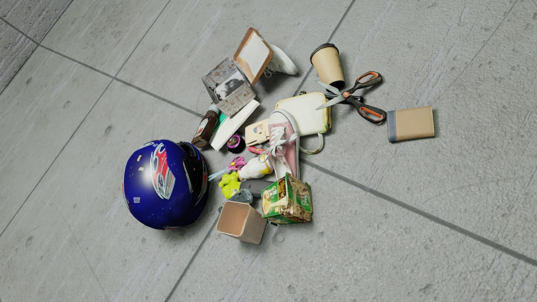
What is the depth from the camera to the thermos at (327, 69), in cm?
117.9
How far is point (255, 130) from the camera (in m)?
1.218
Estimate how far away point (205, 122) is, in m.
1.315
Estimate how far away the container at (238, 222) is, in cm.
105.8
